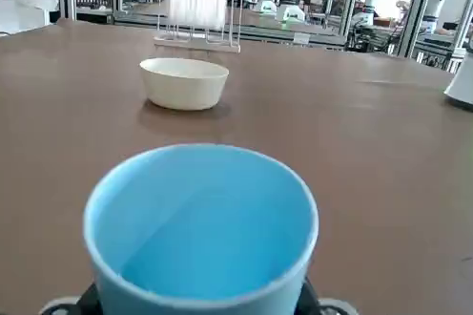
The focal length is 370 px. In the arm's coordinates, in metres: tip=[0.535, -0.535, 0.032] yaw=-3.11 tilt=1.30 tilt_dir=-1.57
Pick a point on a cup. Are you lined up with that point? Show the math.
Cup: at (202, 241)
Spot straight below the gripper: (207, 272)
Offset right in the picture ≈ -0.003 m
Offset up in the picture ≈ 0.004 m
Picture right, in the arm's axes = (cos(yaw), sin(yaw)) = (cos(-3.11), sin(-3.11)) = (-1.000, -0.032)
Picture up, in the arm's axes = (-sin(yaw), cos(yaw)) = (0.032, -1.000)
Move = offset right · picture right + offset up · picture up = -0.003 · (-1.000, -0.032) + 0.004 · (0.032, -1.000) = (0.003, -0.004) m
New position = tip + move = (0.535, -0.535) + (0.003, -0.004) = (0.538, -0.539) m
Length of the move = √(0.003² + (-0.004)²) = 0.005 m
Lined up (within 0.02 m)? 0.005 < 0.02, so yes
